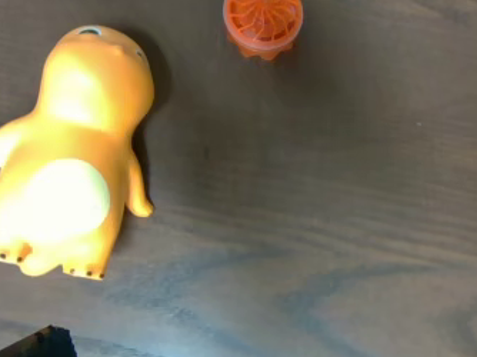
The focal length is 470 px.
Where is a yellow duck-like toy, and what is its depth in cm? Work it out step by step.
Pixel: (66, 187)
Endpoints: (53, 267), (56, 44)
Size in pixels = √((56 - 53)² + (267 - 44)²) = 223 px
True size ≈ 11.7 cm
Depth = focal length · true size / size in pixels = 470 · 11.7 / 223 = 24.7 cm
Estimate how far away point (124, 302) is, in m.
0.287
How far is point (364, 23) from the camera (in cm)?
33.2
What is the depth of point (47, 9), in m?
0.304
